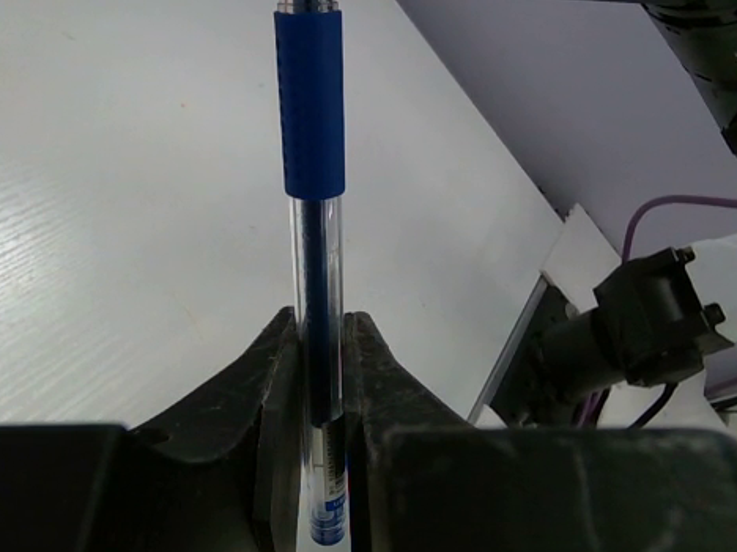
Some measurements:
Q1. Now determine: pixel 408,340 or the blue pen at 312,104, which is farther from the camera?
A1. pixel 408,340

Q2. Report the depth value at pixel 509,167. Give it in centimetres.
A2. approximately 68.8 cm

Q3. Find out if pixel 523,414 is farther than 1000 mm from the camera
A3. no

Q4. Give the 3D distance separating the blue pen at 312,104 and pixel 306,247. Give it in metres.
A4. approximately 0.025 m

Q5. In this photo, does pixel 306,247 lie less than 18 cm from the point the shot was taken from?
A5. yes

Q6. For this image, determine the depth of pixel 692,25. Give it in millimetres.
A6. approximately 170 mm

